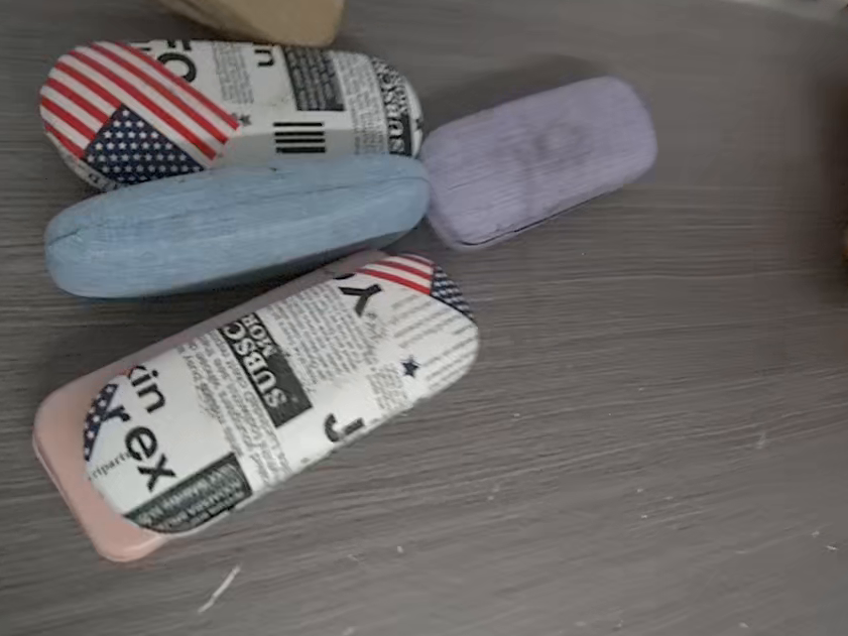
| the blue case near <236, 222> distance to camera | 26.4 cm |
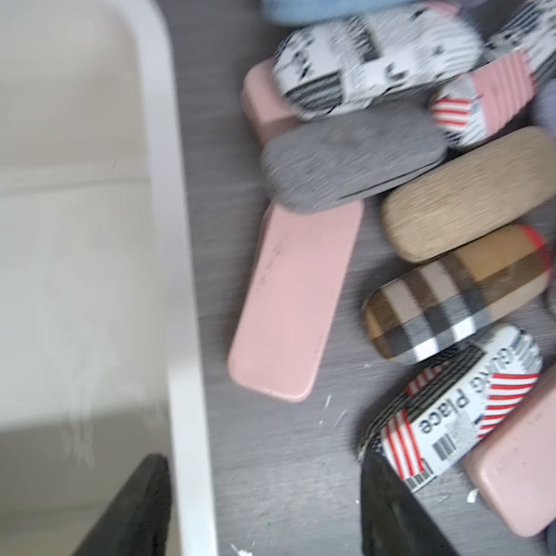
| the plaid case near <462, 291> distance to camera | 30.3 cm |
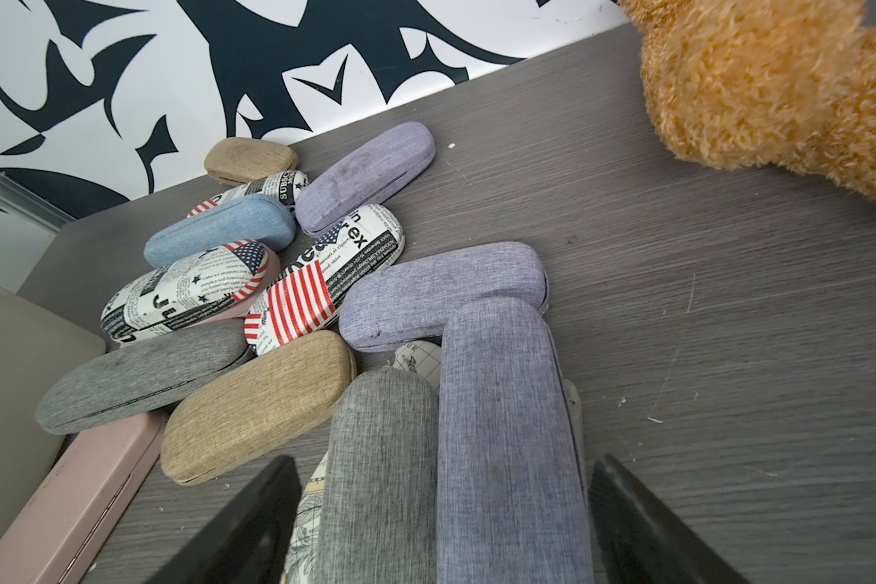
| the orange teddy bear near <771, 80> distance to camera | 12.8 cm |
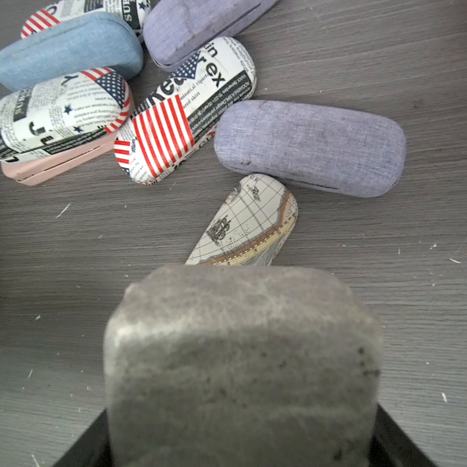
| the pink case near <30, 172> distance to camera | 28.8 cm |
